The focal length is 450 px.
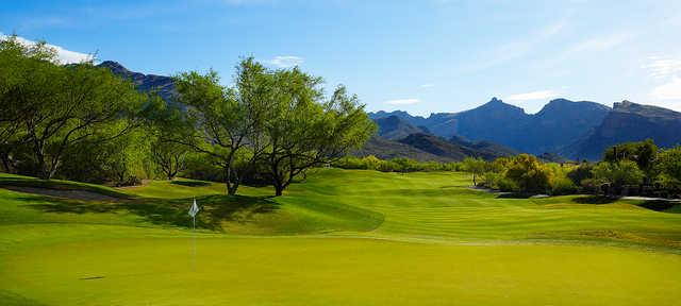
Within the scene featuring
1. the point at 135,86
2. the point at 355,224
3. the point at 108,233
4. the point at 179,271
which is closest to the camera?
the point at 179,271

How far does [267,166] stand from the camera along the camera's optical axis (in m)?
62.6

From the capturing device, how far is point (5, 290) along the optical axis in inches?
484

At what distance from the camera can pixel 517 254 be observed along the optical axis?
20984 mm

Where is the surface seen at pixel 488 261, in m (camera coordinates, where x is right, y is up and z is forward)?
(6.12, -4.50, 18.66)

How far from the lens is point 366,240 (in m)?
26.7

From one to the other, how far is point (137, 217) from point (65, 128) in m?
31.1

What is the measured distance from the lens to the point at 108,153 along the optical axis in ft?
209

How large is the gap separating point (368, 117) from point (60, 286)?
37.7 m

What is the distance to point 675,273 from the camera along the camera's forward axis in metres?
16.7

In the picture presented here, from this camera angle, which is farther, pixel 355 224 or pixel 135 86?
pixel 135 86

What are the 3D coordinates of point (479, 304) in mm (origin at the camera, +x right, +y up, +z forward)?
(3546, -3872, 11547)

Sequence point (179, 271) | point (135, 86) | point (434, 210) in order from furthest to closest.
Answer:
point (434, 210) → point (135, 86) → point (179, 271)

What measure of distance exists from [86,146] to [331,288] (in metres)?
58.4

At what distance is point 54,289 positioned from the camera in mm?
12609

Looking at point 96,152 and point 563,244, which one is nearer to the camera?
point 563,244

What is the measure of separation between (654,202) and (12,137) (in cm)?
8925

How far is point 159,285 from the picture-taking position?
534 inches

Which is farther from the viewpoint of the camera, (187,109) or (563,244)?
(187,109)

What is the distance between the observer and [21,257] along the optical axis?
18.0 metres

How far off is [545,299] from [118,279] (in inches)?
501

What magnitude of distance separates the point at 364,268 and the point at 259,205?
23.9 meters

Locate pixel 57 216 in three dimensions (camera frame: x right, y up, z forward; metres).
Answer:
(-18.19, -4.08, 29.11)
